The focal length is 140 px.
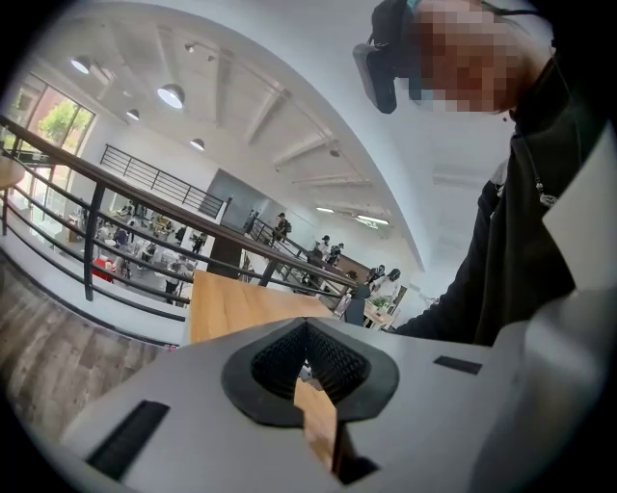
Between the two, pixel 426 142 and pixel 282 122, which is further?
pixel 282 122

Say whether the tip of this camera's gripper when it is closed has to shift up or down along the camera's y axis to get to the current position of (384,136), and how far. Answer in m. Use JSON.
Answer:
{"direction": "up", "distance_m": 1.198}

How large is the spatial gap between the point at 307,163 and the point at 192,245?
5.167m

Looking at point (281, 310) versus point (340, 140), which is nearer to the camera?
point (281, 310)

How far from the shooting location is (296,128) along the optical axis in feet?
10.522

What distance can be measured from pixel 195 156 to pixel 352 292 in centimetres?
640.9

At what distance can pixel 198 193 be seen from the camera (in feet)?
14.752

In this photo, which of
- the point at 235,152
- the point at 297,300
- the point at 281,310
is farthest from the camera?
the point at 235,152

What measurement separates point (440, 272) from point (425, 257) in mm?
944

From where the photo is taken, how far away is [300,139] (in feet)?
11.716

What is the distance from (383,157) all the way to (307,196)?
18.836 ft

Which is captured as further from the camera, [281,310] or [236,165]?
[236,165]

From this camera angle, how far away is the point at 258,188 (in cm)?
563.7

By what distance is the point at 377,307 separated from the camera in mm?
1747

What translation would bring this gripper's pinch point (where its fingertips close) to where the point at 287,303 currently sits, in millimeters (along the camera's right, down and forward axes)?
(-137, 337, 838)

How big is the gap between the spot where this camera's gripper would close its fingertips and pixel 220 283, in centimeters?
81.1

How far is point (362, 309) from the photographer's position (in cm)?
149.8

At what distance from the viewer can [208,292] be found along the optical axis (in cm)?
61.4

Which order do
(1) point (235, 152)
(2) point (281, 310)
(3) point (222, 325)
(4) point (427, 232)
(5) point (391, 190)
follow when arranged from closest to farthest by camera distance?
1. (3) point (222, 325)
2. (2) point (281, 310)
3. (5) point (391, 190)
4. (4) point (427, 232)
5. (1) point (235, 152)

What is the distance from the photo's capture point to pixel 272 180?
19.035ft

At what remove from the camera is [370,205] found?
4.567m

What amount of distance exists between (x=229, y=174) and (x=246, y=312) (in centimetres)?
603.4

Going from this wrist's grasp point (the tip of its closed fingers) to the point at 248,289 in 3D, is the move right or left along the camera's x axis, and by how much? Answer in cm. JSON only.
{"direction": "left", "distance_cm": 37.0}

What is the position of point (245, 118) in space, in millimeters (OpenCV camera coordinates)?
(-1839, -3846, 3335)

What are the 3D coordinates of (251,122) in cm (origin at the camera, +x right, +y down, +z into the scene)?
(-169.0, -378.4, 347.6)

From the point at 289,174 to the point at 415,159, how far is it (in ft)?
16.835

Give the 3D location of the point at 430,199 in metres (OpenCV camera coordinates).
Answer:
(2.399, -0.912, 2.253)
